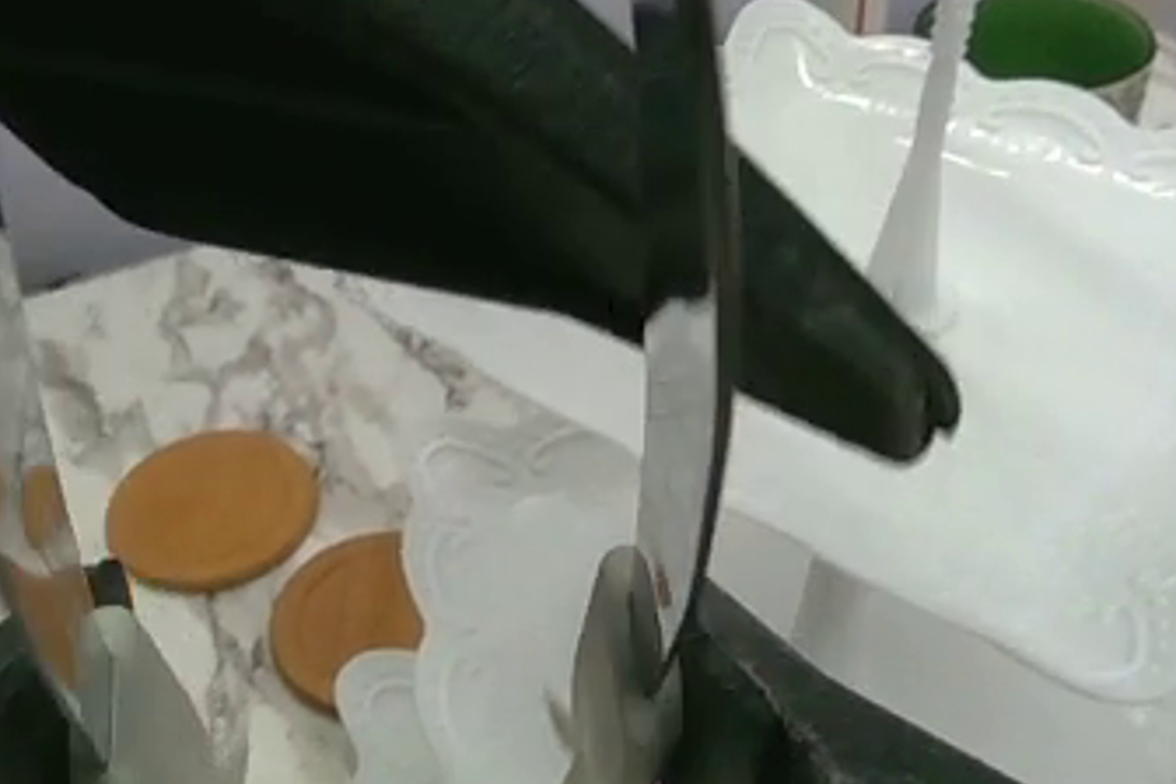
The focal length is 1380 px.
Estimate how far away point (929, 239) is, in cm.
24.4
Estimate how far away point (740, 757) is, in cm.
10.0
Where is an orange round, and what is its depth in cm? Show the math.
Location: (222, 505)
Edge pixels: (110, 512), (316, 512)
Span in the image = 316 - 110 = 206 px
Physical span: about 9.0 cm
Distance from the camera = focal length * physical span / span in the image = 1380 * 9.0 / 206 = 60.3 cm
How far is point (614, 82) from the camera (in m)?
0.078
